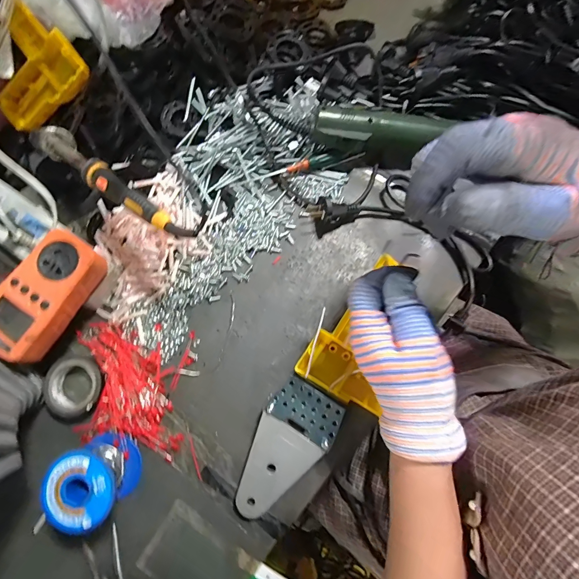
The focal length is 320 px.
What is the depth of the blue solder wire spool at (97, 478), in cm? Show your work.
Edges: (130, 437), (48, 525)
True size: about 11.0 cm
Size in the image = sqrt((130 - 48)^2 + (525 - 437)^2) = 120 px
Distance = focal length * true size / size in the image = 320 * 11.0 / 120 = 29.3 cm
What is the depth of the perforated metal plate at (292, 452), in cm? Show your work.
Edges: (320, 391), (241, 518)
True size: about 14.3 cm
Size in the image = sqrt((320 - 241)^2 + (518 - 391)^2) = 150 px
Distance = focal length * true size / size in the image = 320 * 14.3 / 150 = 30.5 cm
